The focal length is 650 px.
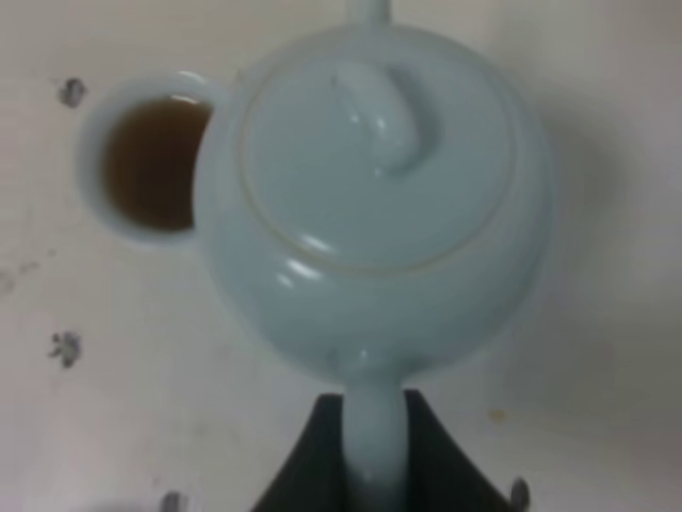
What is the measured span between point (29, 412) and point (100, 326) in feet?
0.12

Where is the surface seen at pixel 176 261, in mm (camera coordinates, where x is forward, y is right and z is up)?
(237, -61, -2)

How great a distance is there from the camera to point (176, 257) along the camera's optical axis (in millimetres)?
237

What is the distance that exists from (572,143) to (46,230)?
19.6 centimetres

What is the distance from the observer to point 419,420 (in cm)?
10.2

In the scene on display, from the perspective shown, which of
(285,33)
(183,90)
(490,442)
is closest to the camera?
(183,90)

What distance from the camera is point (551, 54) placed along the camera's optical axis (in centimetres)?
24.5

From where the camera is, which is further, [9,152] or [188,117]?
[9,152]

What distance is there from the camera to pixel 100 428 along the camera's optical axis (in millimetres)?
228

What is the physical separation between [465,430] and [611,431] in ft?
0.16

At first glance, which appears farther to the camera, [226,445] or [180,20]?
[180,20]

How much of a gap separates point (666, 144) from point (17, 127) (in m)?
0.24

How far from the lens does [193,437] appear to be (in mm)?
227

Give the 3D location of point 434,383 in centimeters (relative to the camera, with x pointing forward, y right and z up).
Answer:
(22.8, 3.2, -4.4)

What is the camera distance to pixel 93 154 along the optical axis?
20.1cm

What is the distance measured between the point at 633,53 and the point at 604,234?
0.07 meters

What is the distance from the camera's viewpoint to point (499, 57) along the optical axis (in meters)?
0.25

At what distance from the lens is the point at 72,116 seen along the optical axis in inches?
9.72

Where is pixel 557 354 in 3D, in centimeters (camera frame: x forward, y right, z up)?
(22.9, 7.5, -3.4)

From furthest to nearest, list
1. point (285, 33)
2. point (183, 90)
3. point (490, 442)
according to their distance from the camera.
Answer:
point (285, 33), point (490, 442), point (183, 90)

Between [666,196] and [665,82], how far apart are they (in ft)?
0.14

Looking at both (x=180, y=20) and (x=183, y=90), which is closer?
(x=183, y=90)

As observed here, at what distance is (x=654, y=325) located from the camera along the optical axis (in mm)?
229
